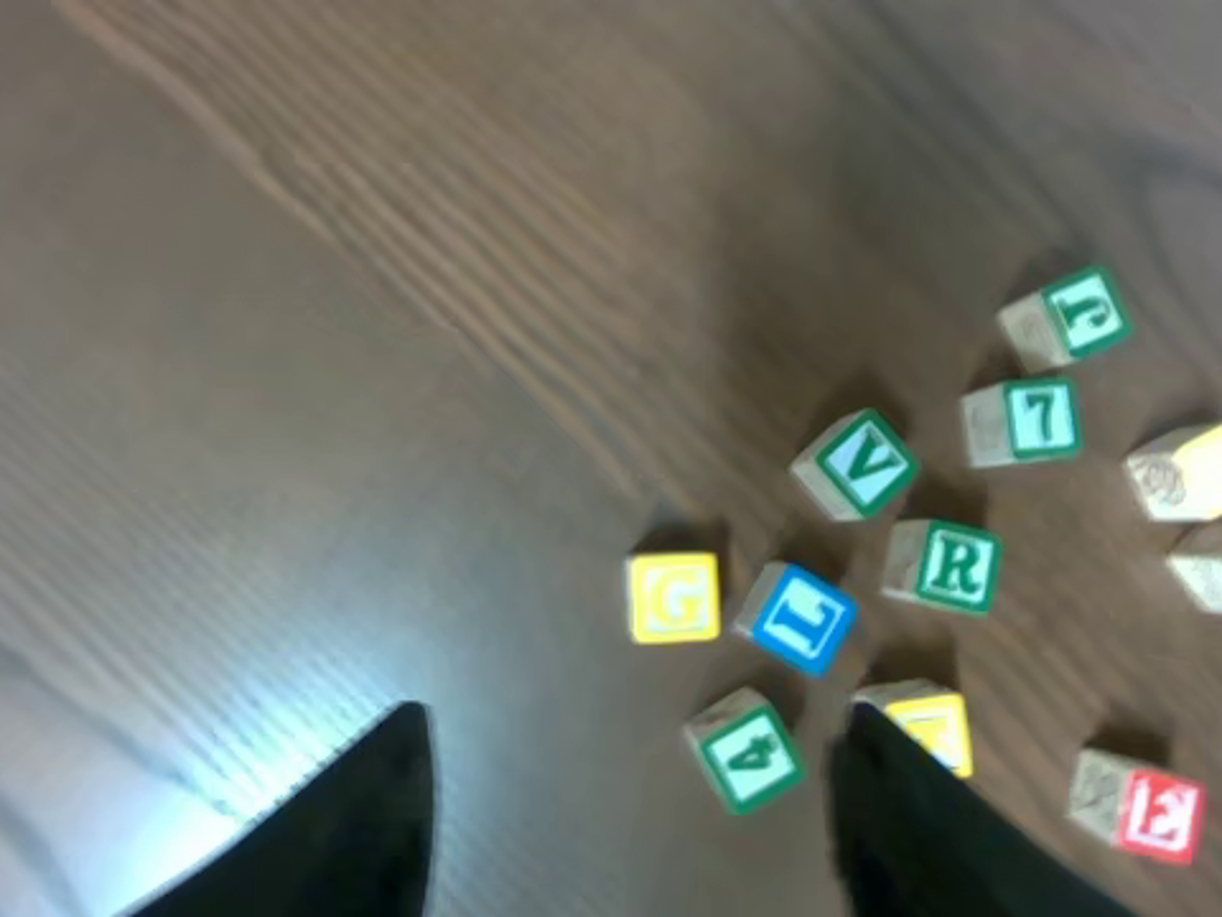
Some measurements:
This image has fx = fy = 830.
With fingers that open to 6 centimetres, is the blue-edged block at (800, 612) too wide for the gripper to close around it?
No
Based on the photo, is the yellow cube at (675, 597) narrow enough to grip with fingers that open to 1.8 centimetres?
No
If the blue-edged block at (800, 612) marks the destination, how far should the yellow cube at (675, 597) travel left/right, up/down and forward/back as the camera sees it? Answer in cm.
4.5 to the right, 0.6 down, 0.3 forward
